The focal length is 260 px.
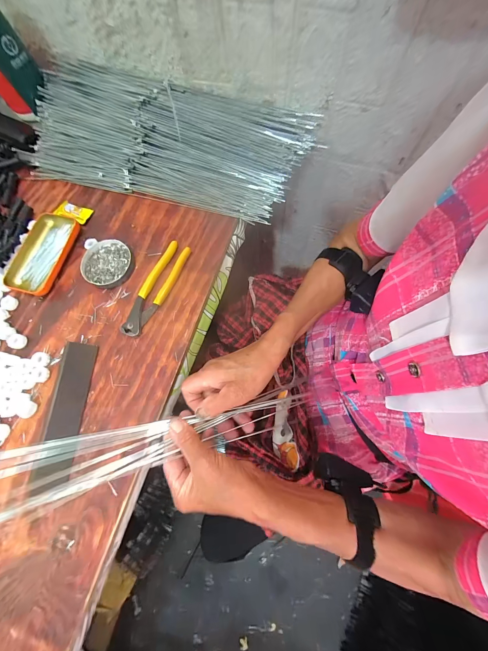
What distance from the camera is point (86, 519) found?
33.1cm

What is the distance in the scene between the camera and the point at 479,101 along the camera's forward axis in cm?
18.9

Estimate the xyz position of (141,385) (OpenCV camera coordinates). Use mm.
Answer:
(-147, 87, 373)

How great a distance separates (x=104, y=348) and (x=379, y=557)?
16.48 inches

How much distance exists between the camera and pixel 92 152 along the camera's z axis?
475 millimetres

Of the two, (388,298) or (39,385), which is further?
(39,385)

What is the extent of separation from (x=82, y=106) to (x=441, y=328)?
2.135 ft

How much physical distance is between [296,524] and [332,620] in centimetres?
99.8

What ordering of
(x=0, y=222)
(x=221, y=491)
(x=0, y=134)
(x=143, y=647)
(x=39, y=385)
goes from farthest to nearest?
(x=143, y=647) > (x=0, y=134) > (x=0, y=222) > (x=39, y=385) > (x=221, y=491)

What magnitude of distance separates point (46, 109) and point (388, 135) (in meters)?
0.61

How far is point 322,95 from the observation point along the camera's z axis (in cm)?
42.7

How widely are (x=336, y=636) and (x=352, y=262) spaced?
1.21m

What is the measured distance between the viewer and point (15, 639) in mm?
298

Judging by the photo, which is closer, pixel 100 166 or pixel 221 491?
pixel 221 491

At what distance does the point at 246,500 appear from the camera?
0.26m

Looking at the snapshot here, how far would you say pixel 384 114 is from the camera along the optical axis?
0.42m

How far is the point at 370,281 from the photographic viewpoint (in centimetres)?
35.0

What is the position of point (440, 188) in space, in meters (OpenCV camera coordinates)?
(0.170, -0.119, 0.224)

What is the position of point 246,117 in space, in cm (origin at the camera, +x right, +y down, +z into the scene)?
(0.5, -37.0, 46.0)

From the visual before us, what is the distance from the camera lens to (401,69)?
1.197 ft

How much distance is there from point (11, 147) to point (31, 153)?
0.04m

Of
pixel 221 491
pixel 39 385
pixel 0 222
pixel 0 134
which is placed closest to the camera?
pixel 221 491

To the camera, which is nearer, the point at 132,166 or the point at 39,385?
the point at 39,385
